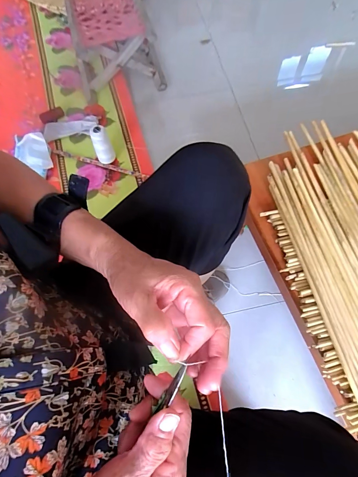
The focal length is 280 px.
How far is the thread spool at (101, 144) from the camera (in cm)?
81.9
